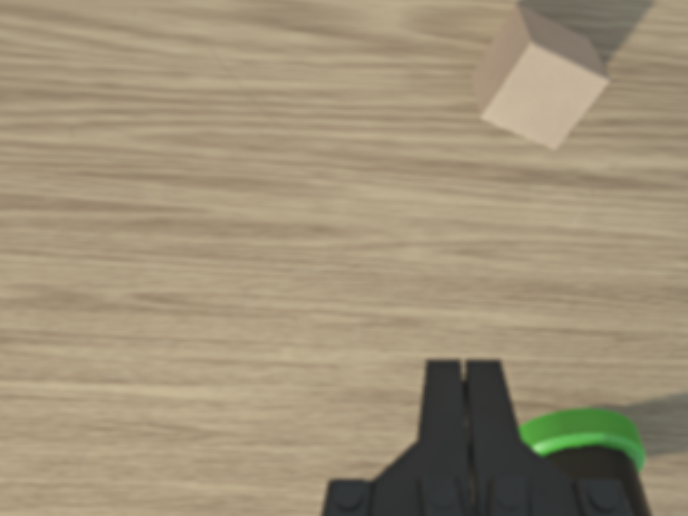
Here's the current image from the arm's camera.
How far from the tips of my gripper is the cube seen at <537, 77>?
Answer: 10.8 centimetres away.
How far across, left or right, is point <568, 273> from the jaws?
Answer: For point <568, 273>: 6.9 centimetres to the right.
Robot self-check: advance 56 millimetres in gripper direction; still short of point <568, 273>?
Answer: Yes
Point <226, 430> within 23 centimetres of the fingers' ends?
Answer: No
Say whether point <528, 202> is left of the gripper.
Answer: No
